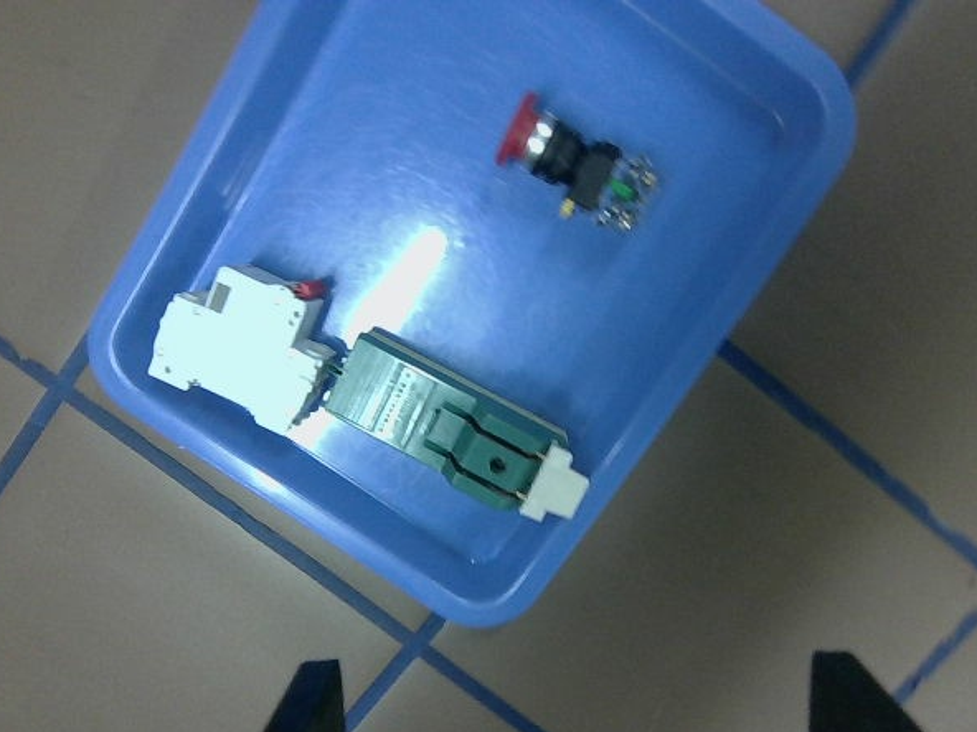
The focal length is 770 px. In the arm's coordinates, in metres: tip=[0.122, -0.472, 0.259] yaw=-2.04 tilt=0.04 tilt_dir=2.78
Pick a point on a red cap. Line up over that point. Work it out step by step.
Red cap: at (512, 149)
Spot straight below the gripper: (537, 446)
Offset right in the image ≈ -0.008 m
Offset up in the image ≈ 0.143 m
Image right, in the arm's axes = (cos(yaw), sin(yaw)) = (cos(-2.04), sin(-2.04)) = (-0.452, -0.892)
Image up, in the arm's axes = (-sin(yaw), cos(yaw)) = (0.892, -0.452)
Move = offset right × image right + offset up × image up = -0.008 × (-0.452, -0.892) + 0.143 × (0.892, -0.452) = (0.131, -0.057) m
Goal = tip + move = (0.122, -0.472) + (0.131, -0.057) = (0.253, -0.529) m
Length of the move = √(0.131² + (-0.057)²) = 0.143 m
Lined up before the move (within 0.02 m)? 0.143 ≥ 0.02, so no
